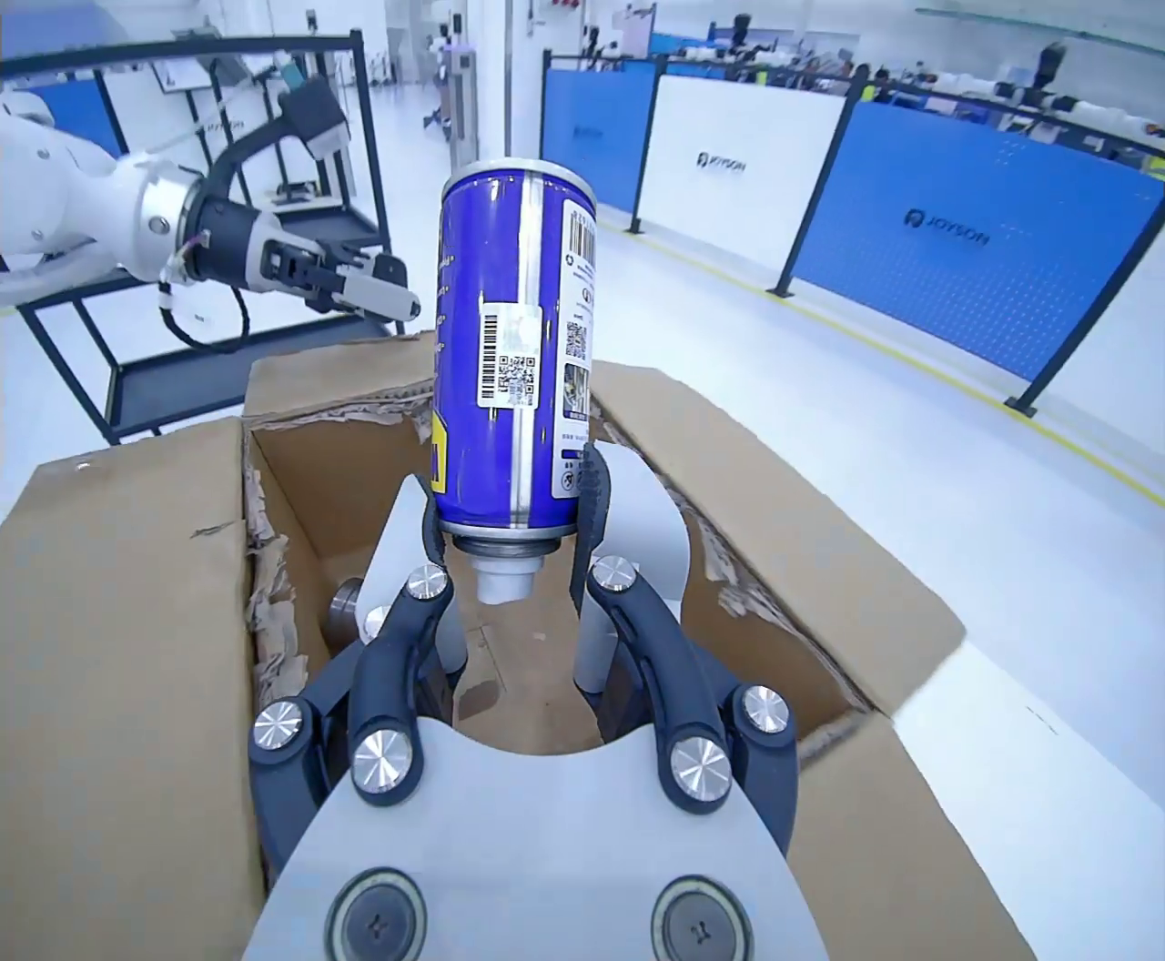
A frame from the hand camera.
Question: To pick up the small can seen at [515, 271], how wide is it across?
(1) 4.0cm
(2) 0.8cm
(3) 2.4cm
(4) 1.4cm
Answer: 1

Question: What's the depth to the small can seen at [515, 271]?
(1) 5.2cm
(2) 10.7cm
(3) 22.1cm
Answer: 2

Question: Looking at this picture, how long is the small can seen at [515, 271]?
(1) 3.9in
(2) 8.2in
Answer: 1

